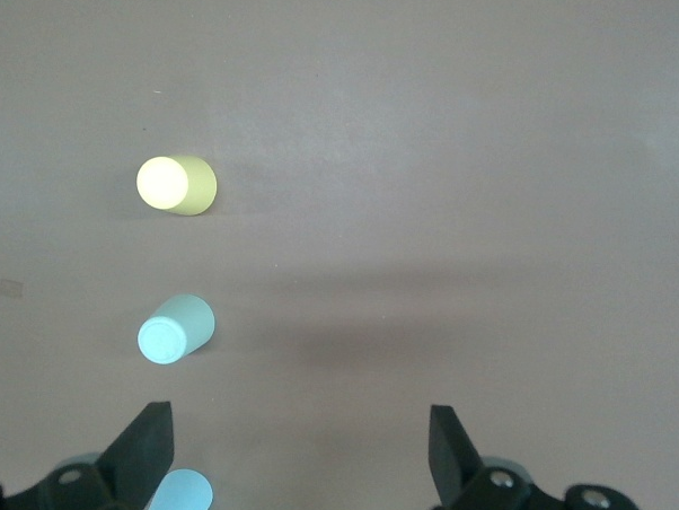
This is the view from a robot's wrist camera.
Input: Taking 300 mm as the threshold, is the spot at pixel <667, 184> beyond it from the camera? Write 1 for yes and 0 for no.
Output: 1
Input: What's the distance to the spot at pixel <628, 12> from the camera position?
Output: I'd estimate 527 mm.
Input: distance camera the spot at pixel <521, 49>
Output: Depth: 531 mm.
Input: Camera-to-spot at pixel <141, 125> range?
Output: 542 mm from the camera.
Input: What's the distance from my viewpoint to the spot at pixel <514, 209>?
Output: The depth is 555 mm.
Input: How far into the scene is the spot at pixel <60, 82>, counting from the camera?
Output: 535 mm from the camera.
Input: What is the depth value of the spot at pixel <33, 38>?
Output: I'd estimate 528 mm.
